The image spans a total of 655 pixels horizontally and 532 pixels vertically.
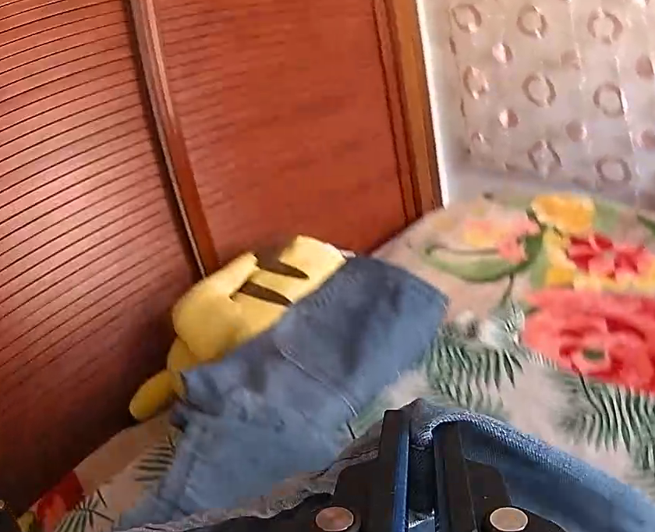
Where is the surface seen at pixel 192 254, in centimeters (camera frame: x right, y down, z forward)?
(-26.4, -2.5, 92.5)

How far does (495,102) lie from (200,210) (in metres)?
1.67

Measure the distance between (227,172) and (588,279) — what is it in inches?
33.95

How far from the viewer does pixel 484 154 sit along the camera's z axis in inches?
88.28

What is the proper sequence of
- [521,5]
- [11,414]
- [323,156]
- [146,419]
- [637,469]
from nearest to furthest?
[637,469] → [11,414] → [146,419] → [323,156] → [521,5]

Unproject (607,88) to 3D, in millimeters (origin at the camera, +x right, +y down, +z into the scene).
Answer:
(1117, -768, 1666)

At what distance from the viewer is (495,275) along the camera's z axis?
3.775ft

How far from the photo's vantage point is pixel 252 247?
3.284 ft

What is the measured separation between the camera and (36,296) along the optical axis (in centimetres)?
70.6

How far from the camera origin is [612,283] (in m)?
1.01

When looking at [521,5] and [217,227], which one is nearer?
[217,227]

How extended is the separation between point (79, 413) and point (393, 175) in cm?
98.3

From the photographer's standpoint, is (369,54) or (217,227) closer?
(217,227)

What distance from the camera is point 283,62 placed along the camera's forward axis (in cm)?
98.8

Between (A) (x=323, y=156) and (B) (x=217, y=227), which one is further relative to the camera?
(A) (x=323, y=156)

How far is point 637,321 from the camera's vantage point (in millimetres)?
878

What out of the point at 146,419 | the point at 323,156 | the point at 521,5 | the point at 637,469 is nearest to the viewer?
the point at 637,469

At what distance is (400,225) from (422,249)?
95mm

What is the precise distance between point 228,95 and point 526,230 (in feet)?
2.97

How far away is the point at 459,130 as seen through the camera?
2.28 metres

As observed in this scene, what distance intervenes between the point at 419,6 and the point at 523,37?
0.54 metres

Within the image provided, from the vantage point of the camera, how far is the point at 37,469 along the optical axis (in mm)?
709

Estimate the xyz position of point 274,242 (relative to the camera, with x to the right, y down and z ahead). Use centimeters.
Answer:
(-11.6, -5.1, 104.4)
